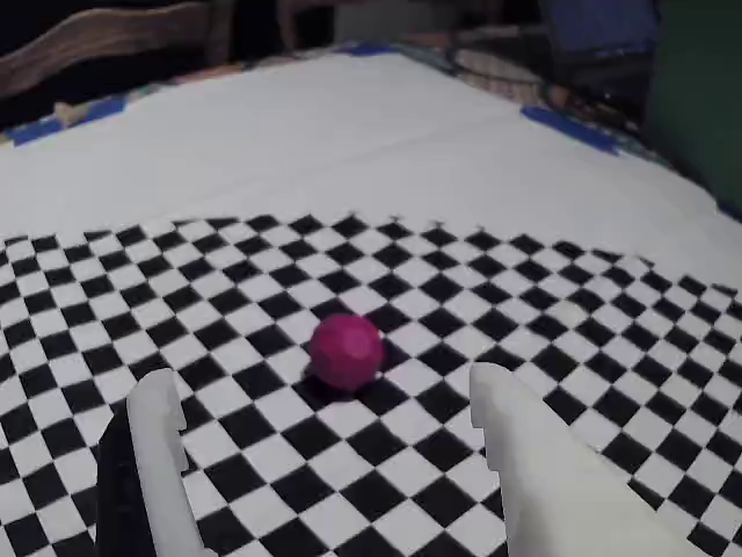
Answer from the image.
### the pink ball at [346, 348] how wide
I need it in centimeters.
Side to side, the width of the pink ball at [346, 348] is about 3 cm.

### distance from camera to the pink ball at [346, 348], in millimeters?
The range from the camera to the pink ball at [346, 348] is 268 mm.

